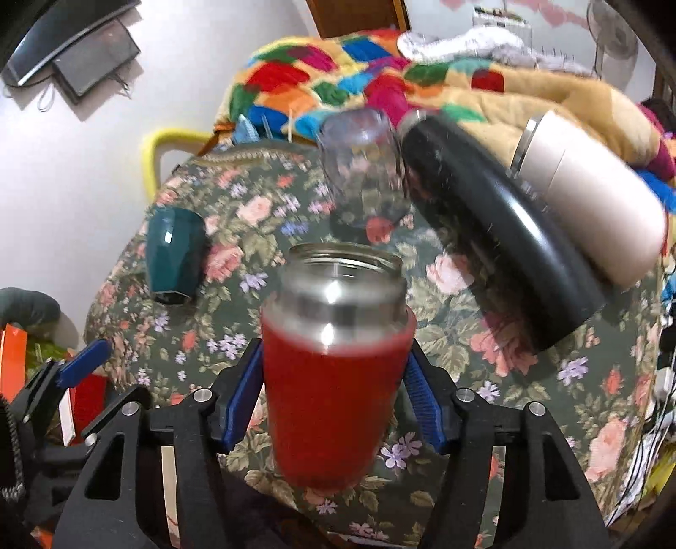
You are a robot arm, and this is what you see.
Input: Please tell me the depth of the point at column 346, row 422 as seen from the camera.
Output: ~88 mm
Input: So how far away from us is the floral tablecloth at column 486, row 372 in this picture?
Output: ~142 mm
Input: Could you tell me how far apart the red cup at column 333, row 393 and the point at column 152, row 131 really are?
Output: ~1461 mm
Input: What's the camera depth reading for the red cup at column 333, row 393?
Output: ~83 mm
